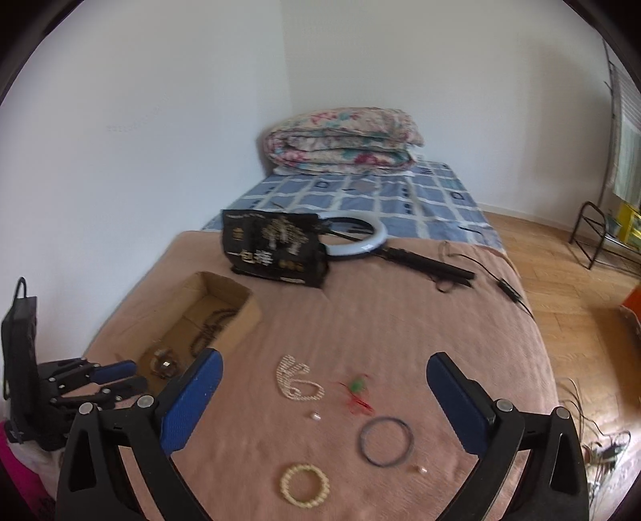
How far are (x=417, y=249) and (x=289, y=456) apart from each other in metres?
0.505

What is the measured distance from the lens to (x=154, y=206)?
0.597m

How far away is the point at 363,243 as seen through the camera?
1.804 feet

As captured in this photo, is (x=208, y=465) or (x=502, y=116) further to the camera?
(x=502, y=116)

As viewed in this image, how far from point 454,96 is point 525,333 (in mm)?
1455

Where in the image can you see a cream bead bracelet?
(305, 483)

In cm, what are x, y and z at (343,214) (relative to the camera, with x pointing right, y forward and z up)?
(6.8, 72.4, 18.7)

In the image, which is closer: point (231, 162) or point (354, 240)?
point (354, 240)

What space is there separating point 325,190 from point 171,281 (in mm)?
667

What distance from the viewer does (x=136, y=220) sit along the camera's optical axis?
54.0 cm

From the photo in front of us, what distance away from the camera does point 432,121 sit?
119.2cm

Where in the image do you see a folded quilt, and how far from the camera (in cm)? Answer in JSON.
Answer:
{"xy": [341, 140], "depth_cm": 101.8}

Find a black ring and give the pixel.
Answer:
(387, 441)

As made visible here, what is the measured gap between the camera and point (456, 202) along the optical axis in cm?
82.9

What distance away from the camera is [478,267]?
49.5 centimetres

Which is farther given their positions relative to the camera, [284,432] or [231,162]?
[231,162]

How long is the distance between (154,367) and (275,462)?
0.262m

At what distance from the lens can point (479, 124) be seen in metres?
1.096

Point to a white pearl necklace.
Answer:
(297, 381)

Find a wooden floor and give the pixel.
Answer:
(581, 289)

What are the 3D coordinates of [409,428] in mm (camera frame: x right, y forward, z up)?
(117, 265, -198)

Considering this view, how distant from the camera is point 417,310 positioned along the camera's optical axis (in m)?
0.426

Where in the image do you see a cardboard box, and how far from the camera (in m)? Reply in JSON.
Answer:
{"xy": [244, 311], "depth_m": 0.381}
